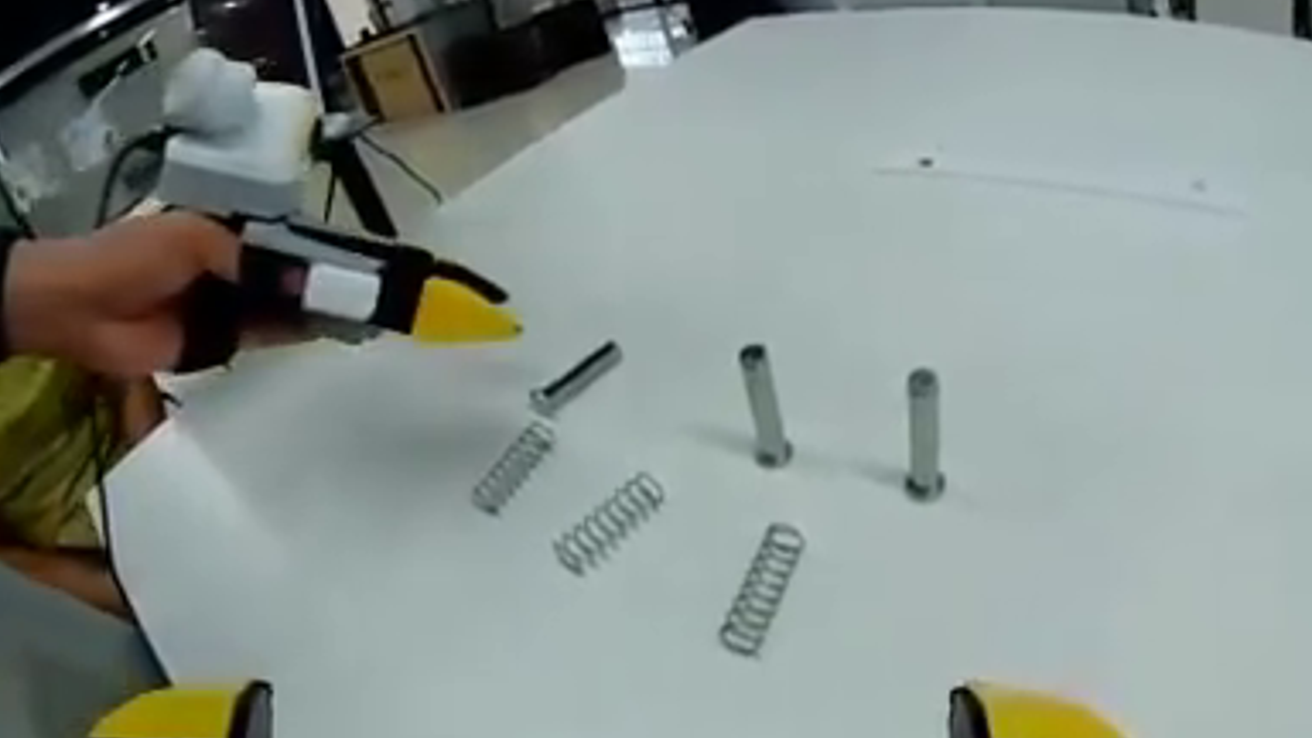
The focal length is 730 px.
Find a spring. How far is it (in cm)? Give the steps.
Pixel: (633, 500)
Opposite edges: (565, 561), (658, 481)
Size in the image = √((658 − 565)² + (561 − 481)²) = 123 px
True size ≈ 5.6 cm
Distance = focal length × true size / size in the image = 730 × 5.6 / 123 = 33.2 cm
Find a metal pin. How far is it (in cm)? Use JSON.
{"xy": [770, 449], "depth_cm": 30.9}
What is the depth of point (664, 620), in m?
0.266
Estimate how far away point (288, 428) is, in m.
0.478
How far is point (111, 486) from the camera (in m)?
0.507
